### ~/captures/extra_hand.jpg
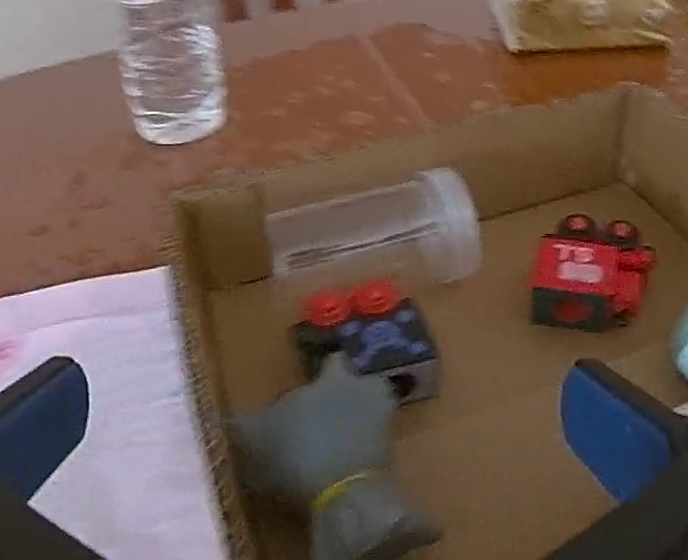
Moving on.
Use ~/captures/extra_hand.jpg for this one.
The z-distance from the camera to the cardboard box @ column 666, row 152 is 360 mm.
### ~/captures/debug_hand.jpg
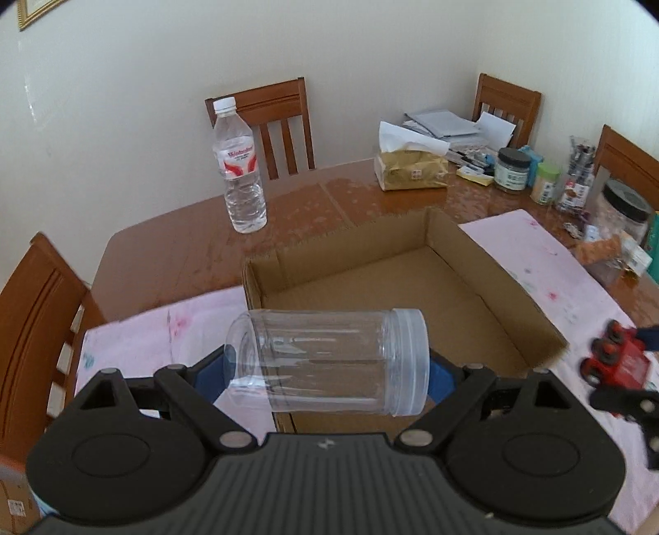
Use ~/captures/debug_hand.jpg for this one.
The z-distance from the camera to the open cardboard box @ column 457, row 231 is 333 mm.
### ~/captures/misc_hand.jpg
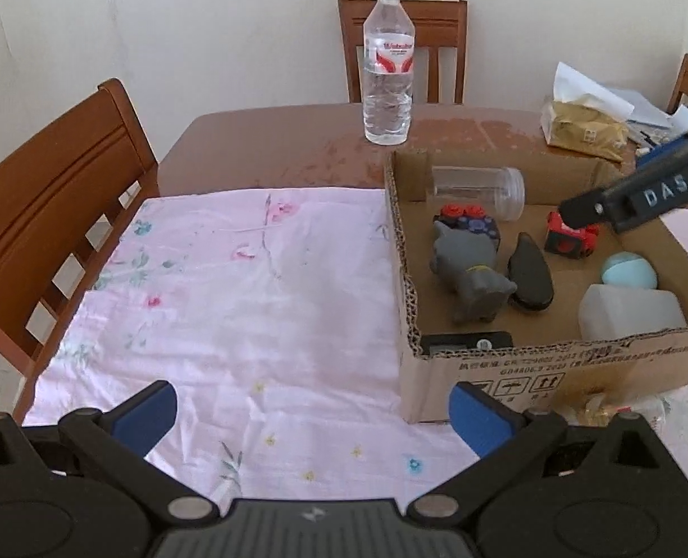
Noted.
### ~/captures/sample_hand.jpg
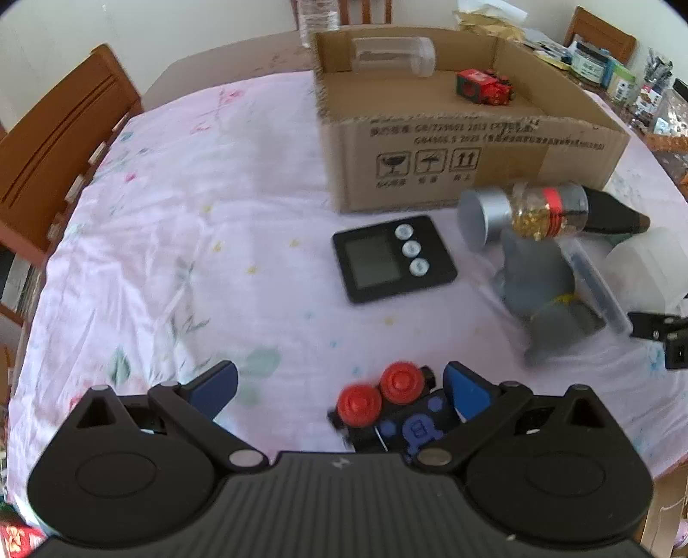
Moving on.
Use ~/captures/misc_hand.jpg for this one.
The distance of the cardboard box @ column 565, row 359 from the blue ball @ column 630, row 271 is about 154 mm.
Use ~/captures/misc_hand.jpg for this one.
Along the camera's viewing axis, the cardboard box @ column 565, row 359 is 206 mm out.
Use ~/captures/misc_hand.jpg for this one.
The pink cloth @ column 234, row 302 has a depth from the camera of 332 mm.
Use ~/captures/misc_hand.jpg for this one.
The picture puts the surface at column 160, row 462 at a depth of 228 mm.
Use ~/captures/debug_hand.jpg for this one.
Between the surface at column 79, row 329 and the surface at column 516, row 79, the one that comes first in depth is the surface at column 79, row 329.
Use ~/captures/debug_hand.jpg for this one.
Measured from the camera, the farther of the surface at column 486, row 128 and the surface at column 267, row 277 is the surface at column 486, row 128.
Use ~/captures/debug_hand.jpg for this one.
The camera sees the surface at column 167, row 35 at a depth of 726 mm.
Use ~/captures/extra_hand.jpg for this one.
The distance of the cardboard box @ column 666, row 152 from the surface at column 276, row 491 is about 250 mm.
